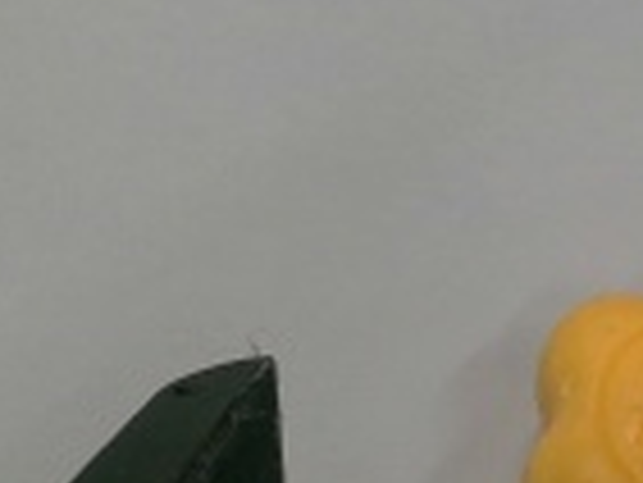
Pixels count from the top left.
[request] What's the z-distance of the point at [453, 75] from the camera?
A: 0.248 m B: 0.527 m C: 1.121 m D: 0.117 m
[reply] A: 0.248 m
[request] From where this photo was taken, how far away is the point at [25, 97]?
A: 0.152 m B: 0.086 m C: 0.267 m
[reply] C: 0.267 m
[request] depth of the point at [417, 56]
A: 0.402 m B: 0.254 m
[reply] B: 0.254 m
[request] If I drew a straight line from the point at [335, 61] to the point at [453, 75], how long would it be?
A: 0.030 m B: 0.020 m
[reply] A: 0.030 m
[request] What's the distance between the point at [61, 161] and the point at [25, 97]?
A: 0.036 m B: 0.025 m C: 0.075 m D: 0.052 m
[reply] B: 0.025 m
